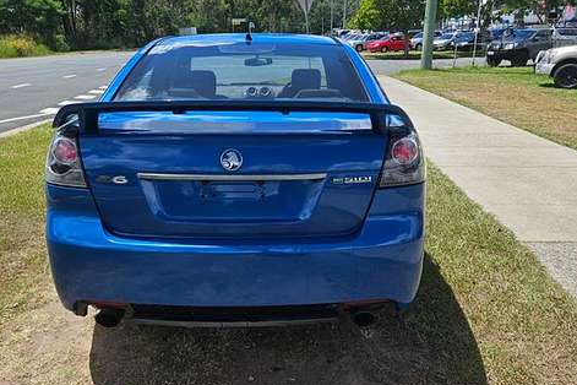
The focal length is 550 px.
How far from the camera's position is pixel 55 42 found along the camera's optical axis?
51.1 m

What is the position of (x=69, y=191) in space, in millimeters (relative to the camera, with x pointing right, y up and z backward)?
(-911, 3, -2249)

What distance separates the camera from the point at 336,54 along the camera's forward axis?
132 inches

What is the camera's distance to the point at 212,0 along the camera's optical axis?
73.9 metres

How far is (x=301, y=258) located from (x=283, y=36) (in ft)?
6.80

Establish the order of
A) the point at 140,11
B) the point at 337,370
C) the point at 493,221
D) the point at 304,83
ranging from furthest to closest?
the point at 140,11 > the point at 493,221 > the point at 304,83 > the point at 337,370

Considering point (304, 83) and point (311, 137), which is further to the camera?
point (304, 83)

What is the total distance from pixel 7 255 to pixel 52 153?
6.07 ft

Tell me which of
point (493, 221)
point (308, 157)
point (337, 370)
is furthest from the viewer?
point (493, 221)

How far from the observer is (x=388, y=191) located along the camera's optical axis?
89.8 inches

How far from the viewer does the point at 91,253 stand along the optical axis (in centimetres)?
221

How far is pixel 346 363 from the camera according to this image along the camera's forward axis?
2.69 m

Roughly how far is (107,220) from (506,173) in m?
5.04

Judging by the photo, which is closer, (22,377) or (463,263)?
(22,377)

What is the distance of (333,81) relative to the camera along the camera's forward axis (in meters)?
3.14

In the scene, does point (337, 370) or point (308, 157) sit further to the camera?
point (337, 370)

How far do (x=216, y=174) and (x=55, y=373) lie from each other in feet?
4.27

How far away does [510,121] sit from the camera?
379 inches

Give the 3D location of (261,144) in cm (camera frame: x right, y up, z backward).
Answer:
(-11, 19, -215)

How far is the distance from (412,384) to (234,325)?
34.6 inches

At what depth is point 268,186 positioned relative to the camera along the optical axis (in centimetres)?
219

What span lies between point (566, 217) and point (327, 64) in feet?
8.87

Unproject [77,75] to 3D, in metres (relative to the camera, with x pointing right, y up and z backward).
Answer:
(-7.72, 4.29, -19.87)
